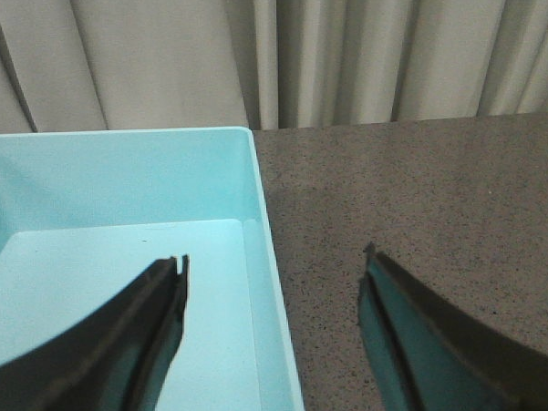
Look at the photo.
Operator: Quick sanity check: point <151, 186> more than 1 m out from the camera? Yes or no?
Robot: no
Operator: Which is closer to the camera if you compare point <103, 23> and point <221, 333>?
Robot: point <221, 333>
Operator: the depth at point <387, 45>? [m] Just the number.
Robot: 0.578
